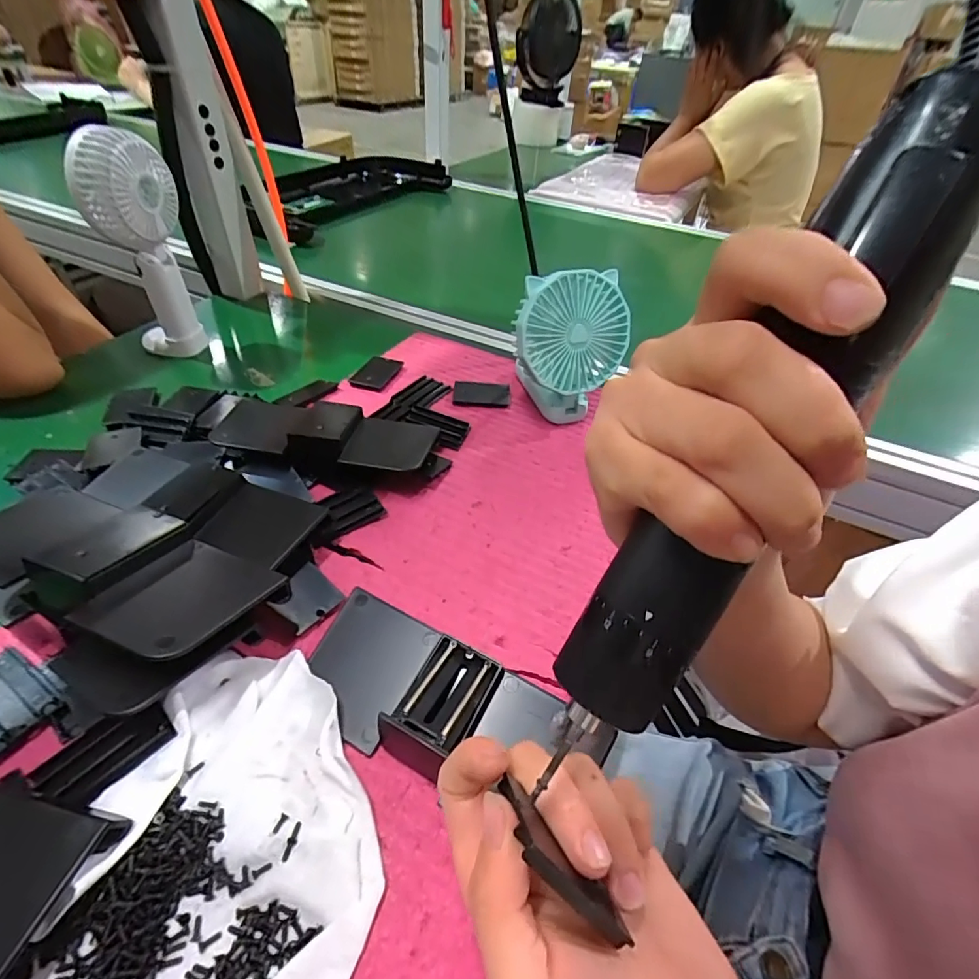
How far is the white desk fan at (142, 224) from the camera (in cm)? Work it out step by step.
Edge pixels: (90, 124), (200, 353)
True span ≈ 24.3 cm
Apparent span = sqrt((200 - 90)^2 + (353 - 124)^2) = 254 px
Focal length ≈ 500 px
Distance from the camera = focal length * true span / apparent span = 500 * 24.3 / 254 = 47.8 cm
